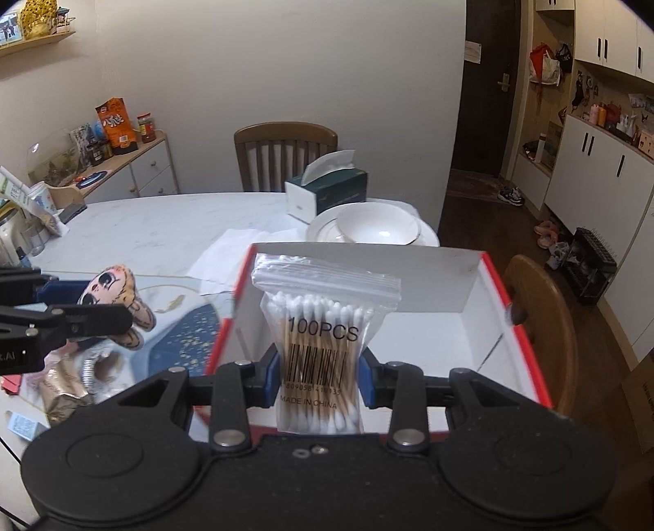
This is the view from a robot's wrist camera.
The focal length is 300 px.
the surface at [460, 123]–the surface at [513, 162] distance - 25.5 inches.
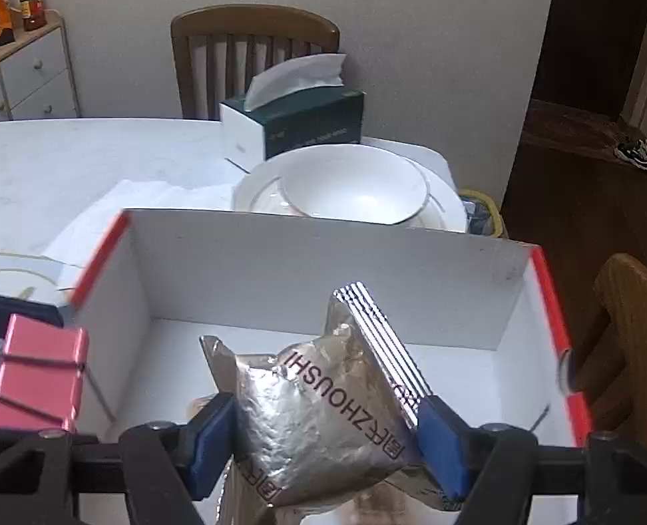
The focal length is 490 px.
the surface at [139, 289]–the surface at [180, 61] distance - 40.4 inches.
